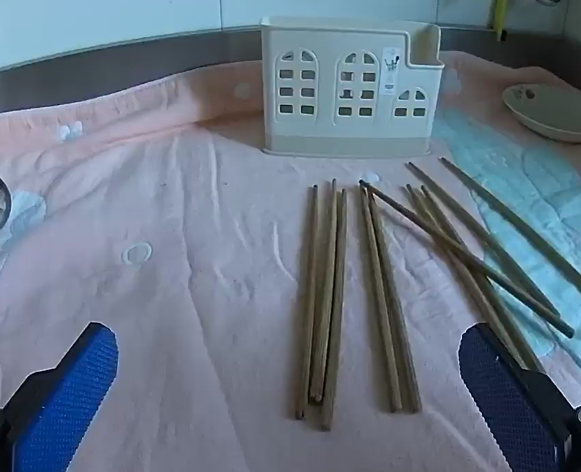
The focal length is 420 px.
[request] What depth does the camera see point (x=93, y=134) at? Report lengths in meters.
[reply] approx. 0.467 meters
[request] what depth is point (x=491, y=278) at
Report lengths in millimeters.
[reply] approx. 302 millimeters
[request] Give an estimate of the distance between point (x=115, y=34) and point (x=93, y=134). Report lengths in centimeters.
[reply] approx. 13.2 centimeters
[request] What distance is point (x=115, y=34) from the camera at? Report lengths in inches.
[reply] approx. 18.1 inches
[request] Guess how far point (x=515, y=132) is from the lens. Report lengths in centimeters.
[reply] approx. 52.3 centimeters
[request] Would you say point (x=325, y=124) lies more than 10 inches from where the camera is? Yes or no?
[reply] yes
